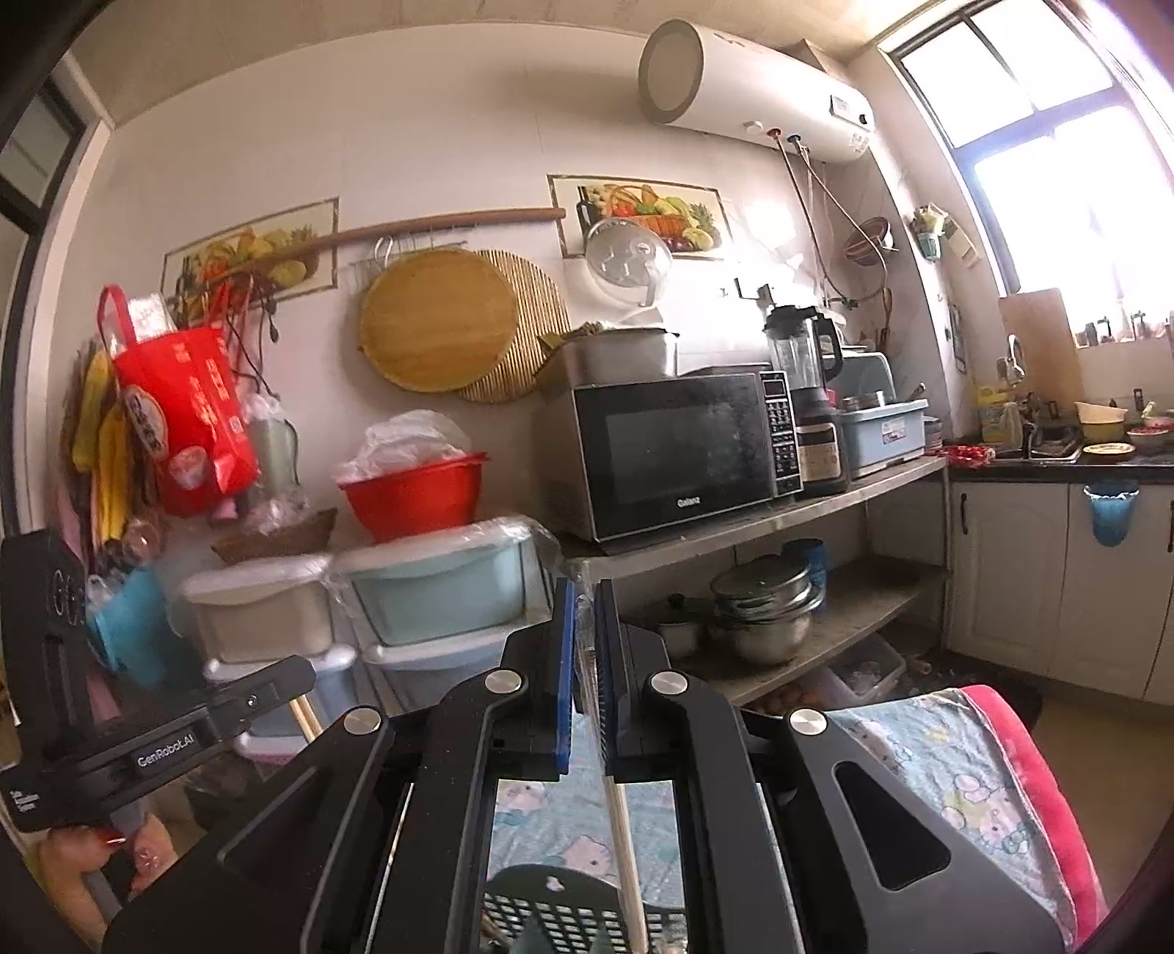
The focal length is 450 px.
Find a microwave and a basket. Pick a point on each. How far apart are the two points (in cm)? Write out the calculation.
Microwave: pixel (650, 455), depth ≈ 76.2 cm
Basket: pixel (307, 538), depth ≈ 68.4 cm
Gap across the image ≈ 61.5 cm
Depth gap = 76.2 - 68.4 = 7.8 cm
Distance = sqrt(gap across the image^2 + depth gap^2) = sqrt(61.5^2 + 7.8^2) = 62.0 cm
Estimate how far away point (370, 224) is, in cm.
93.0
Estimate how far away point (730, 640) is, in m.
0.912
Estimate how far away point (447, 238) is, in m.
0.990
